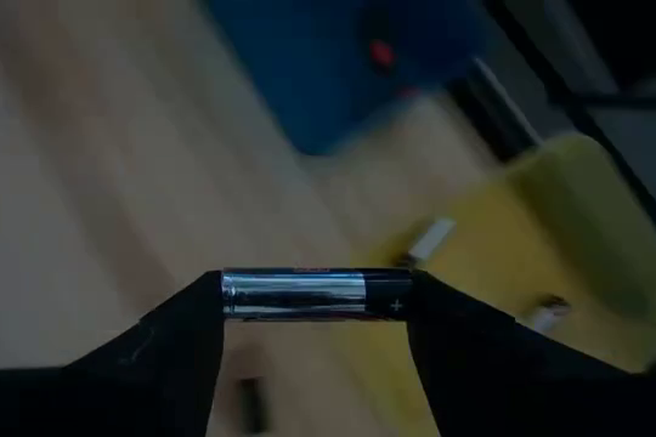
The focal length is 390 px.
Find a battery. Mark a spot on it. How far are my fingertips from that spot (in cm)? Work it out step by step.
Where the fingertips would meet: pixel (314, 286), depth ≈ 10.9 cm
Battery: pixel (315, 295), depth ≈ 9.1 cm
Ahead = object depth - fingertip depth = 9.1 - 10.9 = -1.8 cm
Right of the fingertips ≈ -0.1 cm
Down from the fingertips ≈ -0.1 cm
Straight-line distance = √(ahead² + right² + down²) = √((-1.8)² + (-0.1)² + (-0.1)²) = 1.8 cm
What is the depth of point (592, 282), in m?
0.27
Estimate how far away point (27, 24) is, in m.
0.27
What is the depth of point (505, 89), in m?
0.29
